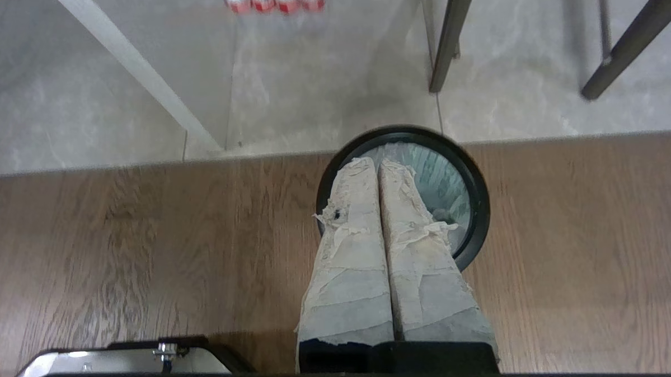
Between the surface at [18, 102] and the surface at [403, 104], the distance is 39.4 inches.
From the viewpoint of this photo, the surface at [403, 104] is 33.7 inches away.
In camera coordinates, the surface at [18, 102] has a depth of 38.1 inches.
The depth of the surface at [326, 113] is 34.1 inches.
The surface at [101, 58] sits 39.3 inches from the camera.
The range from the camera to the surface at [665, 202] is 29.1 inches.
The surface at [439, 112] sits 33.2 inches from the camera.
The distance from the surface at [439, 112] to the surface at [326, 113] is 10.4 inches.
